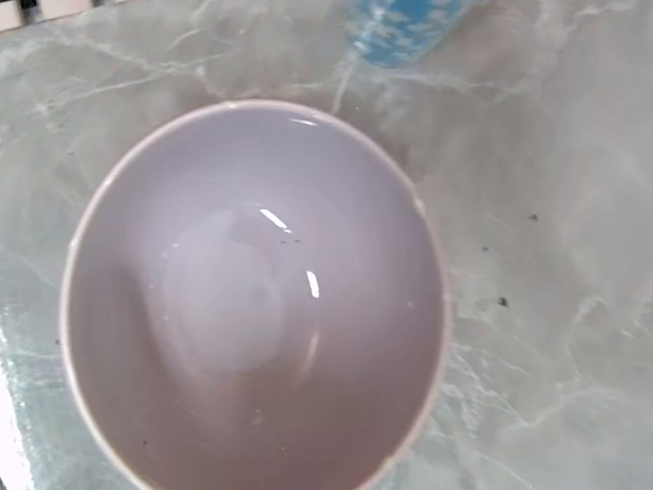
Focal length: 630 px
Question: Tell me which of point <640, 182> and point <10, 29> is more distant from the lens.
Answer: point <640, 182>

Question: Tell me how far into the scene the lilac bowl at <251, 312> sits, measured from the camera. Measure in centimeters. No need to be exact. Leave out the unit.
Answer: 24

Question: Depth to point <431, 103>, please. Measure in centimeters. No need to be exact. Leave out the unit.
Answer: 26

Question: Point <472, 139> closer than 60 centimeters to the lens? True or false?
Answer: True.

Question: Please determine whether point <245, 222> is closer to the camera than point <602, 227>. True or false?
Answer: True.

Question: Measure the straight-line distance from the lilac bowl at <251, 312> to point <640, 182>. Measure in centimeters. No need to be exact. Leave out the unit.
Answer: 17

Question: Calculate the distance from point <10, 29> to point <431, 103>. Measure in centimeters. No need to be exact. Leave out the unit.
Answer: 17

